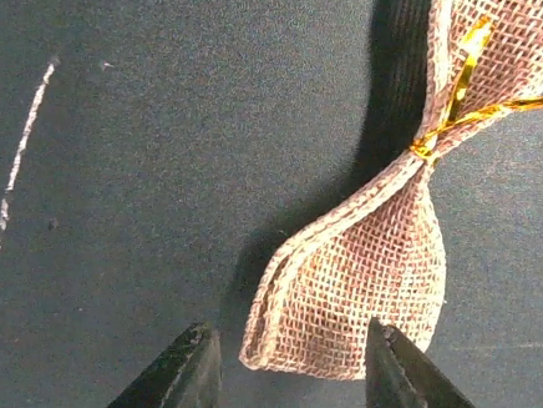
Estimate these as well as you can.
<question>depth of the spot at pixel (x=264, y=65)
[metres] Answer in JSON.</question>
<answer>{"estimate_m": 0.102}</answer>
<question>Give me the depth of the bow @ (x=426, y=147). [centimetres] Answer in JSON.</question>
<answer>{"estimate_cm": 9.1}</answer>
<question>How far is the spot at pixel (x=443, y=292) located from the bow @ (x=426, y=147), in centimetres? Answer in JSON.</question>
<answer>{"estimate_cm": 3.4}</answer>
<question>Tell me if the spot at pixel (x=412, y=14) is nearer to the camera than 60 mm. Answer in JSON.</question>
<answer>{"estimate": false}</answer>
